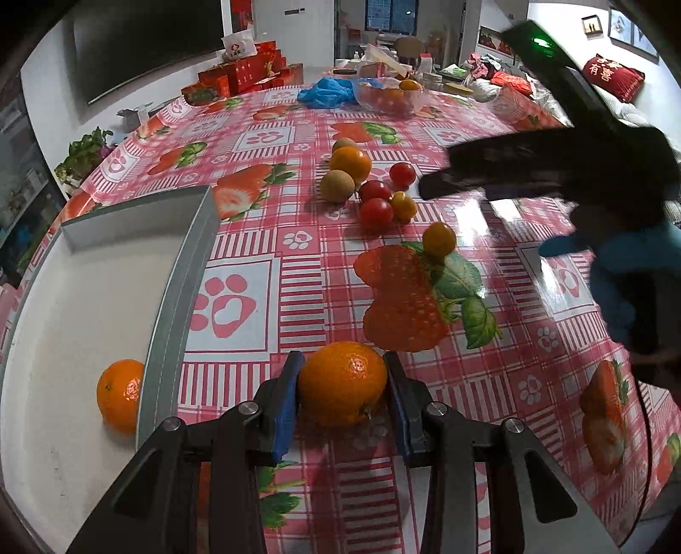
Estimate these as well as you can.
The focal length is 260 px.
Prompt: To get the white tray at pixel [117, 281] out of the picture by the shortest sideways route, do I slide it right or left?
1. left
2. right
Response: 1.

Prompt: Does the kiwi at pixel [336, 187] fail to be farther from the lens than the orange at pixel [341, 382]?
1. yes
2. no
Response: 2.

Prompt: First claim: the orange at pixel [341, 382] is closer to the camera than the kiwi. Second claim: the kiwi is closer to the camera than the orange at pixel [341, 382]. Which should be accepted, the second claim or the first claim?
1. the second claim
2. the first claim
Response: 2.

